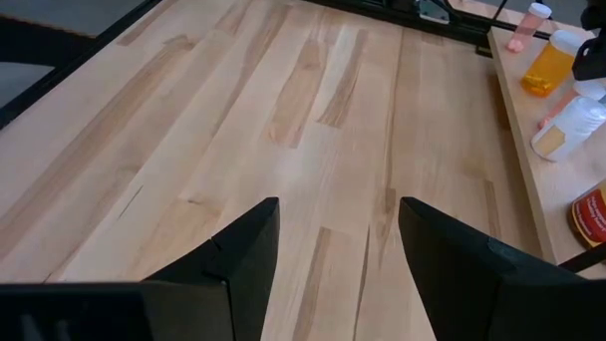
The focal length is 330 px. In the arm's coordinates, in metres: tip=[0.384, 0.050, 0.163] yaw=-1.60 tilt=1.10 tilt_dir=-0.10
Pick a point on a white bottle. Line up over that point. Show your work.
White bottle: pixel (570, 128)
Going straight down, the gripper lands at: (301, 340)
Offset right in the picture: about 0.236 m
Offset up in the picture: about 0.165 m
Picture right, in the arm's axes = (cos(yaw), sin(yaw)) = (cos(-1.60), sin(-1.60)) = (-0.029, -1.000)
Picture up, in the arm's axes = (-sin(yaw), cos(yaw)) = (1.000, -0.029)
Move = offset right * picture right + offset up * picture up = 0.236 * (-0.029, -1.000) + 0.165 * (1.000, -0.029) = (0.158, -0.241) m
Goal = tip + move = (0.384, 0.050) + (0.158, -0.241) = (0.542, -0.191) m
Distance to move = sqrt(0.158^2 + (-0.241)^2) = 0.288 m
Already lined up (within 0.02 m)? 0.288 >= 0.02, so no
